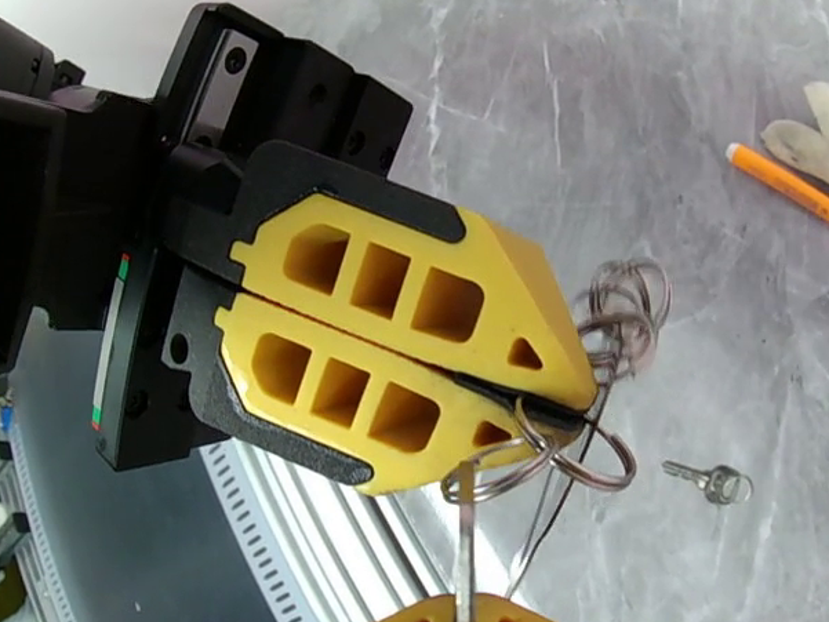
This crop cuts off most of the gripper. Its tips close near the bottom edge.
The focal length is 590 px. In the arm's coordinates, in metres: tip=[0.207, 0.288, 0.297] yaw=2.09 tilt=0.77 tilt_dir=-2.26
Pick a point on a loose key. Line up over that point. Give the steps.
Loose key: pixel (708, 480)
Where the gripper would land: (610, 502)
Error right in the image ≈ 0.065 m
Error up in the image ≈ 0.010 m
Image right, in the arm's axes = (cos(yaw), sin(yaw)) = (cos(2.09), sin(2.09)) = (-0.496, 0.868)
Image up, in the arm's axes = (-sin(yaw), cos(yaw)) = (-0.868, -0.496)
Move = error right * image right + error up * image up = 0.065 * (-0.496, 0.868) + 0.010 * (-0.868, -0.496) = (-0.041, 0.051) m
New position = tip + move = (0.207, 0.288) + (-0.041, 0.051) = (0.166, 0.339) m
Length of the move = sqrt((-0.041)^2 + 0.051^2) = 0.065 m
Already lined up (within 0.02 m)? 0.065 >= 0.02, so no
